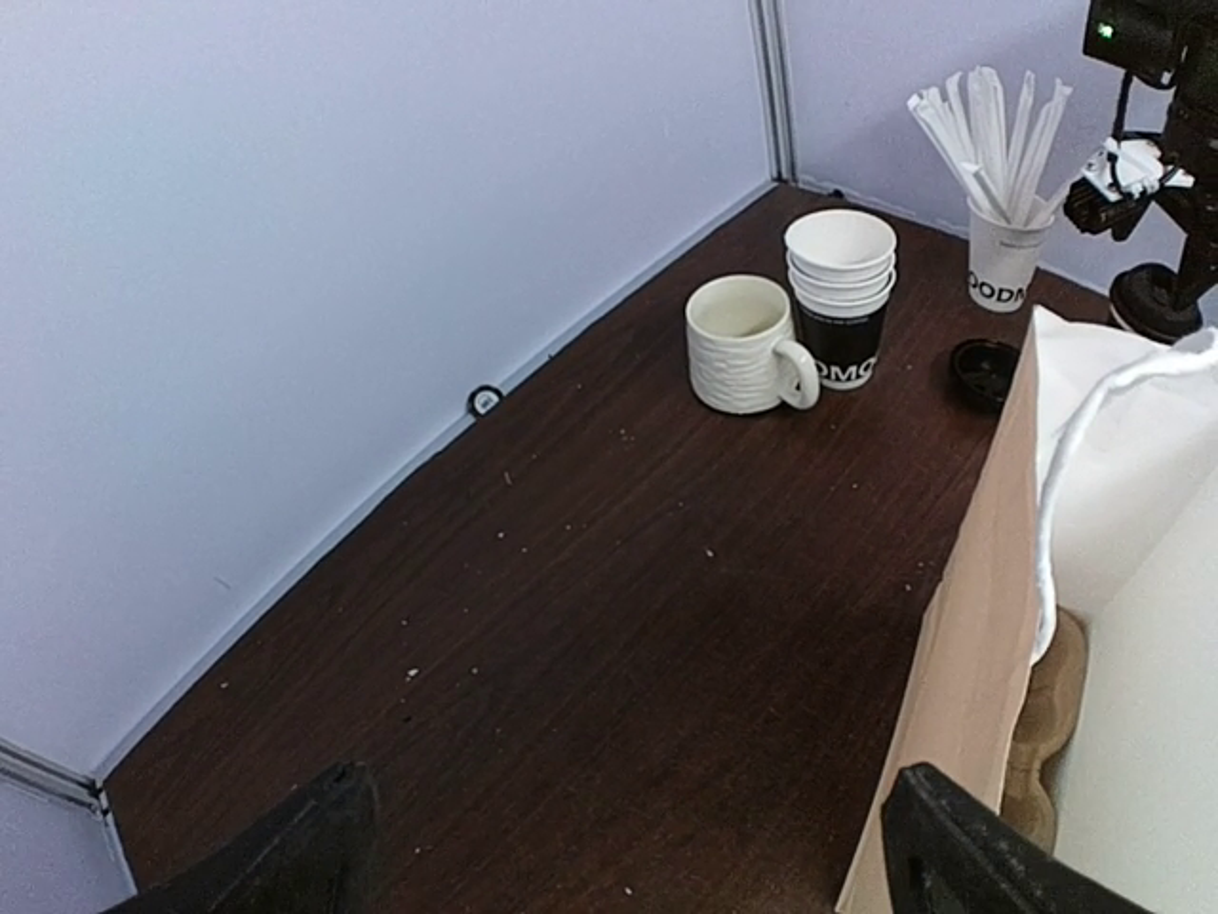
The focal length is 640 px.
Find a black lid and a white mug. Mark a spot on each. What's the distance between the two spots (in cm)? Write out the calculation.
Black lid: at (982, 362), depth ≈ 52.5 cm
White mug: at (750, 366), depth ≈ 51.5 cm
Difference across the image ≈ 22.9 cm
Depth difference = 52.5 − 51.5 = 1.0 cm
Distance = √(difference across the image² + depth difference²) = √(22.9² + 1.0²) = 22.9 cm
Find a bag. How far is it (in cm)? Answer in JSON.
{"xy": [1127, 804], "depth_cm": 20.5}
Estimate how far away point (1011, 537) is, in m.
0.176
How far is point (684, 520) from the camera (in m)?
0.505
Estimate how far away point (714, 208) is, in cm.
79.2
